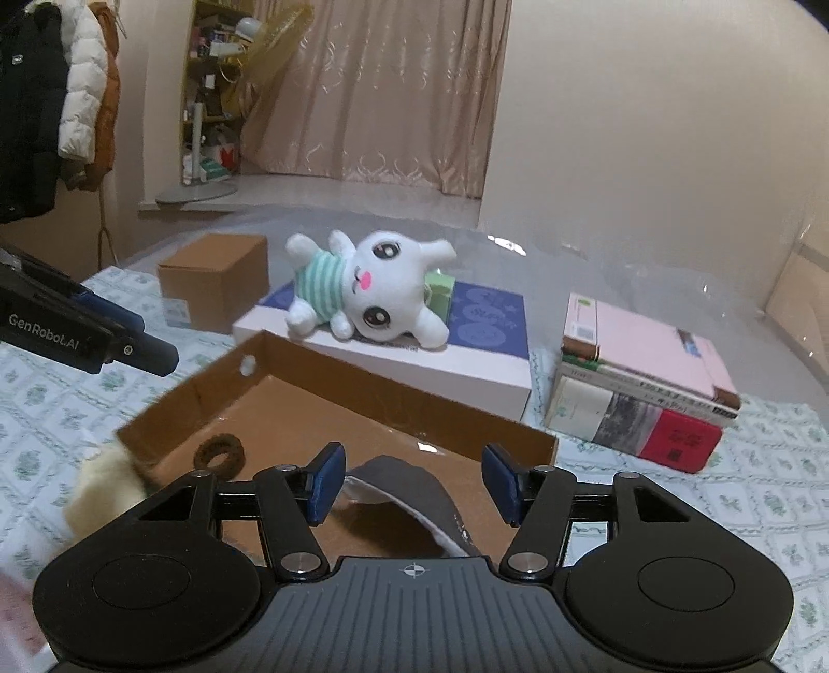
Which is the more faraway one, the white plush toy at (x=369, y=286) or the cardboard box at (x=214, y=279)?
the cardboard box
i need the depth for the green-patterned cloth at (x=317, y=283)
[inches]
16in
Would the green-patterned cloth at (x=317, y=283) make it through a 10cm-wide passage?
yes
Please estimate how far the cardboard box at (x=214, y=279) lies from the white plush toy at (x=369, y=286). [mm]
243mm
